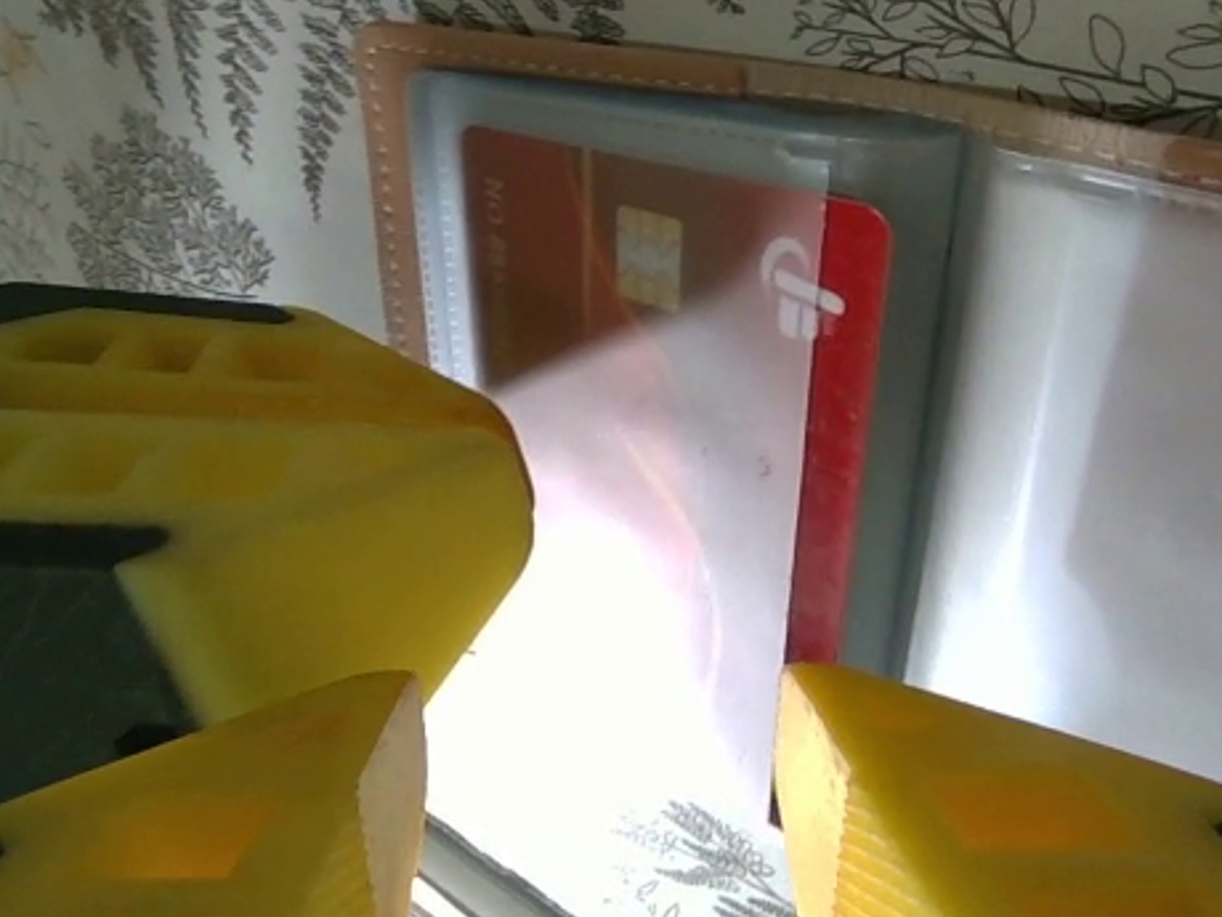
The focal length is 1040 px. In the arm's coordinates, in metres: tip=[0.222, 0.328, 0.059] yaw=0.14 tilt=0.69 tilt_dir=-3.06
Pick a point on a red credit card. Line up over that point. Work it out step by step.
Red credit card: at (678, 322)
Spot straight below the gripper: (797, 536)
Gap right in the picture ≈ -0.016 m
Gap up in the picture ≈ 0.023 m
Picture right, in the arm's axes = (cos(yaw), sin(yaw)) = (cos(0.14), sin(0.14)) = (0.990, 0.140)
Picture up, in the arm's axes = (-sin(yaw), cos(yaw)) = (-0.140, 0.990)
Move = gap right × picture right + gap up × picture up = -0.016 × (0.990, 0.140) + 0.023 × (-0.140, 0.990) = (-0.019, 0.021) m
Target = tip + move = (0.222, 0.328) + (-0.019, 0.021) = (0.203, 0.349) m
Length of the move = √((-0.019)² + 0.021²) = 0.028 m
Lined up before moving (within 0.02 m)? 0.028 ≥ 0.02, so no
